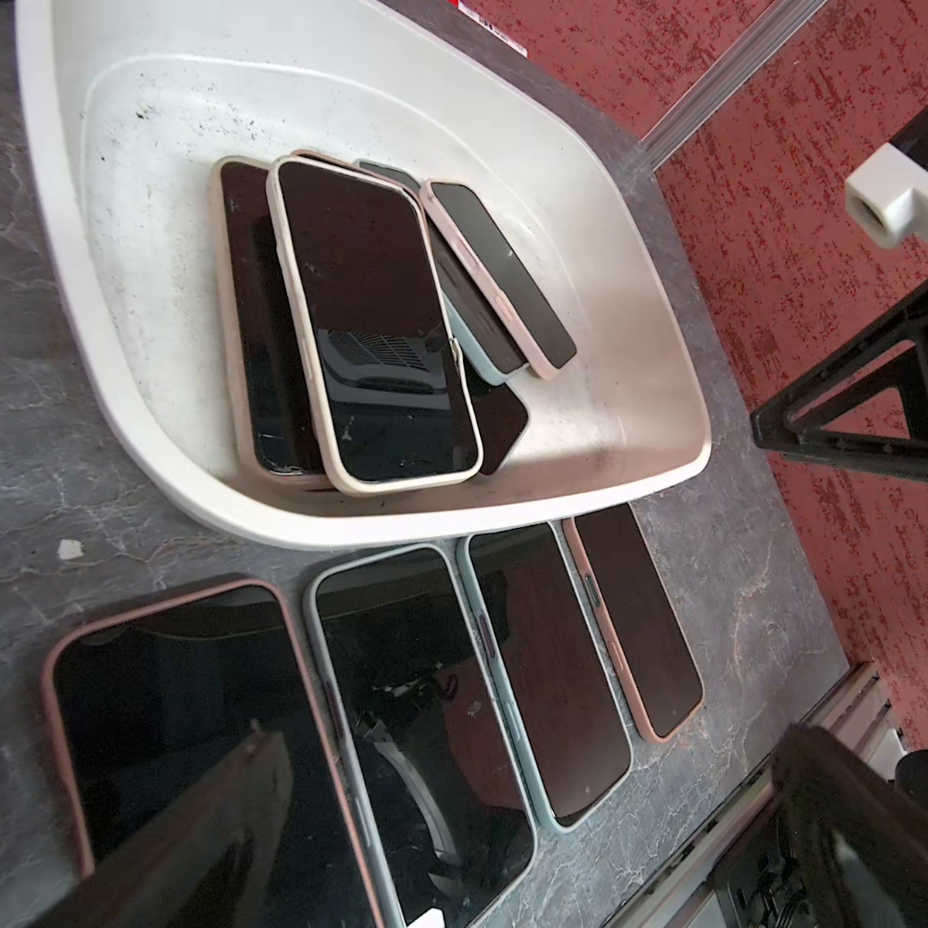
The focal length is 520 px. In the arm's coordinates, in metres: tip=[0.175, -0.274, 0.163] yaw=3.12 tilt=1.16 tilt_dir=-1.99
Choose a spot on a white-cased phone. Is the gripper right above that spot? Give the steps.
White-cased phone: pixel (373, 322)
Where the gripper would land: (264, 777)
Error right in the picture ≈ -0.012 m, ignoring height (the point only appears right of the landing spot because of the viewpoint)
Error up in the picture ≈ 0.169 m
Picture right, in the arm's axes = (cos(yaw), sin(yaw)) = (cos(3.12), sin(3.12)) = (-1.000, 0.022)
Picture up, in the arm's axes = (-sin(yaw), cos(yaw)) = (-0.022, -1.000)
Move = error right · picture right + error up · picture up = -0.012 · (-1.000, 0.022) + 0.169 · (-0.022, -1.000) = (0.008, -0.169) m
Goal = tip + move = (0.175, -0.274) + (0.008, -0.169) = (0.183, -0.443) m
Distance to move = √(0.008² + (-0.169)²) = 0.169 m
Lined up (within 0.02 m)? 0.169 ≥ 0.02, so no
